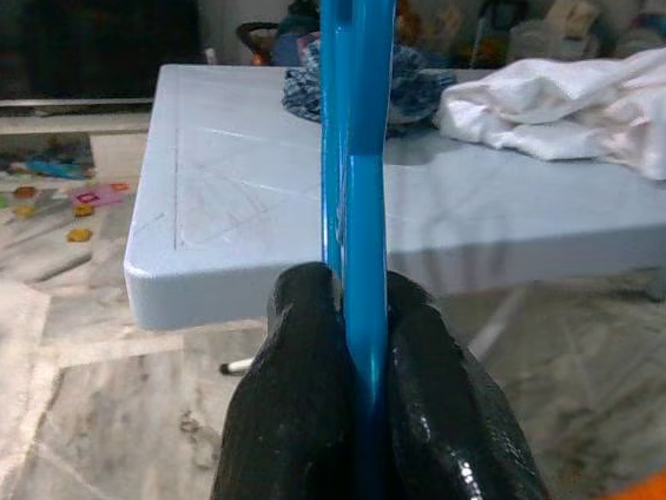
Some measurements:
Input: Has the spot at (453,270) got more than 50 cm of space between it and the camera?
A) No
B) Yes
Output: A
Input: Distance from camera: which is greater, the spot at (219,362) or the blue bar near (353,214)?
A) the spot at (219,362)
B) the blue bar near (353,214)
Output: A
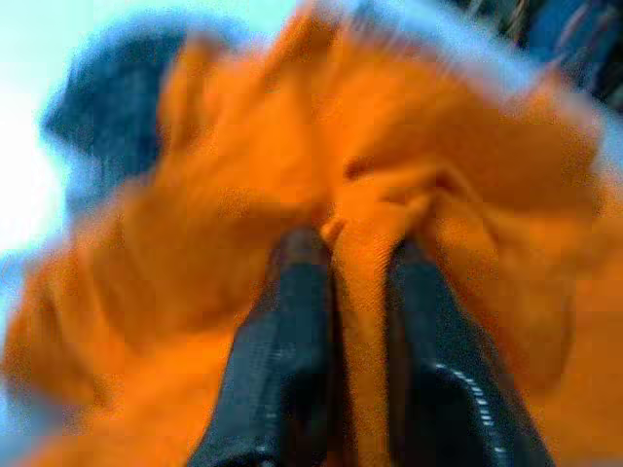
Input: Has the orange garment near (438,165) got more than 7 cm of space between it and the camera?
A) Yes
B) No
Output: A
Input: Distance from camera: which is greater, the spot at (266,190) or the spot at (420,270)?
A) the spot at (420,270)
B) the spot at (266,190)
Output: B
